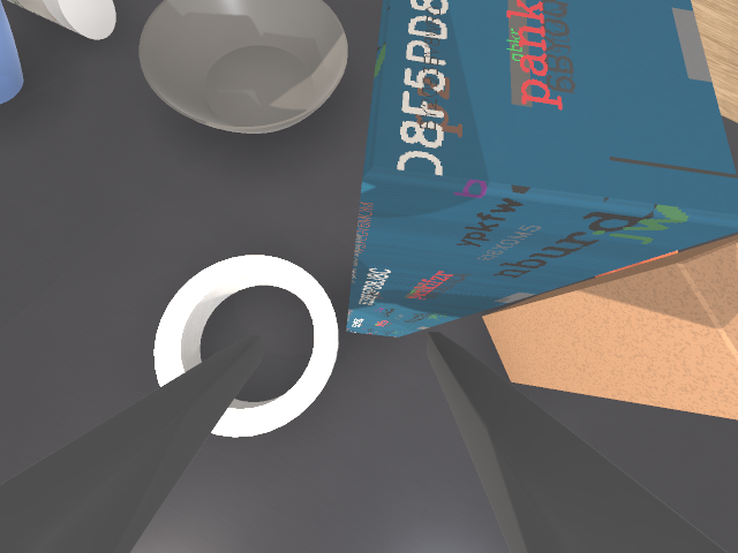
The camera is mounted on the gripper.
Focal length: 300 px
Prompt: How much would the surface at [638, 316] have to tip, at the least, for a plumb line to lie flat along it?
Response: approximately 0°

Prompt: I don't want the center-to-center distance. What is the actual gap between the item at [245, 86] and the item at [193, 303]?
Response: approximately 3.2 inches

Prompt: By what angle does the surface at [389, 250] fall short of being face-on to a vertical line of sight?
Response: approximately 90°

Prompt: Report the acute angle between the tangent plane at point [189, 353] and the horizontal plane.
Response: approximately 90°

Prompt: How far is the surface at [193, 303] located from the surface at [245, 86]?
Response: approximately 7.2 inches

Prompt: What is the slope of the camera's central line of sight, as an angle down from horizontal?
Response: approximately 75°

